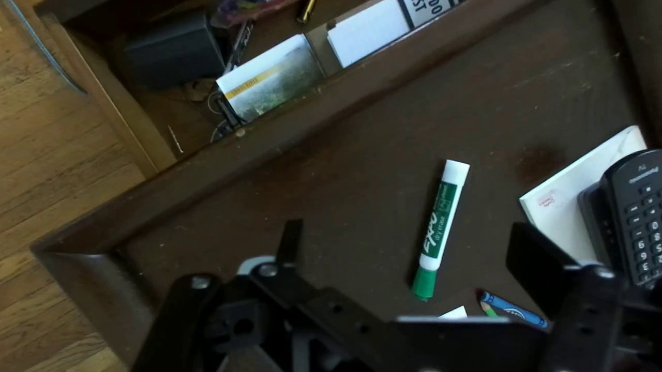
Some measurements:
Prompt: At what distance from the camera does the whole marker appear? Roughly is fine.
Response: 31cm.

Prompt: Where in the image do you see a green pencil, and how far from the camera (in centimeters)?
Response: (487, 308), 35cm

